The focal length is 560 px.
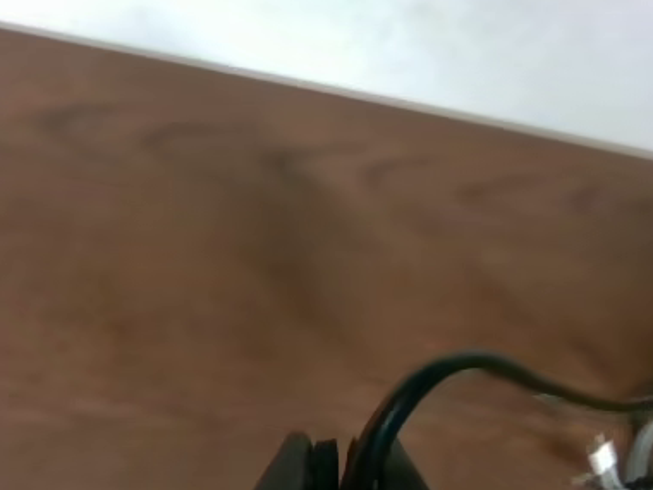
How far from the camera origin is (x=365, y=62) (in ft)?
1.847

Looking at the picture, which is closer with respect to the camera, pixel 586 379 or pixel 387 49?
pixel 586 379

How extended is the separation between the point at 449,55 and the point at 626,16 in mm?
162

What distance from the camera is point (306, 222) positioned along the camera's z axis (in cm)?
50.7

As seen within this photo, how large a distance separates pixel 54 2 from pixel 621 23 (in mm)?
516

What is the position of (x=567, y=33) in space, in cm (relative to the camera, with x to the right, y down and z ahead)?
(22.8, -19.9, 52.6)

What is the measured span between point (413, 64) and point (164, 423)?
405 mm

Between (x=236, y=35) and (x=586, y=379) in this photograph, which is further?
(x=236, y=35)

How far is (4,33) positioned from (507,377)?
551 mm

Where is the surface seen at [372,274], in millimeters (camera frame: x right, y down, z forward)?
(41, 26, 498)

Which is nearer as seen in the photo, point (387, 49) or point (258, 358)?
point (258, 358)

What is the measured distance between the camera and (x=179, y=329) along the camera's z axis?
0.432 metres

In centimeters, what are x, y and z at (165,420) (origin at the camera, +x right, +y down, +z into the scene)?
(-11.5, 12.6, 39.8)

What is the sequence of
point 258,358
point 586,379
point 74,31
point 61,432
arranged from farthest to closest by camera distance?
1. point 74,31
2. point 586,379
3. point 258,358
4. point 61,432

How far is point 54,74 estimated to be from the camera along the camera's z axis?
51.5cm

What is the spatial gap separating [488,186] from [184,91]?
32.0 centimetres

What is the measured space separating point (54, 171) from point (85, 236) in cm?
6.7

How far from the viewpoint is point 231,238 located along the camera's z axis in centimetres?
48.1

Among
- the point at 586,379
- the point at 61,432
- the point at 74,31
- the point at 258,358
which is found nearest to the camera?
the point at 61,432

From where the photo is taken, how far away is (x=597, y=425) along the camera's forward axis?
0.482m

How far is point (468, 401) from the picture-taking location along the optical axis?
18.22 inches

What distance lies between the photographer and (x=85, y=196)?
0.465 m

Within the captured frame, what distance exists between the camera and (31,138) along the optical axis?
0.479 meters
